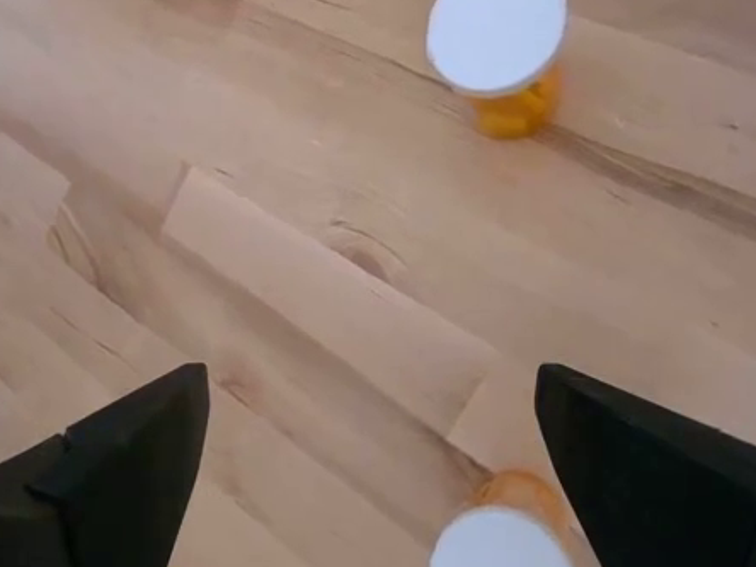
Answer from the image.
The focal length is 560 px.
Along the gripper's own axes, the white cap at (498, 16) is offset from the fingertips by 1.8 in to the right, 3.0 in up and 4.1 in forward.
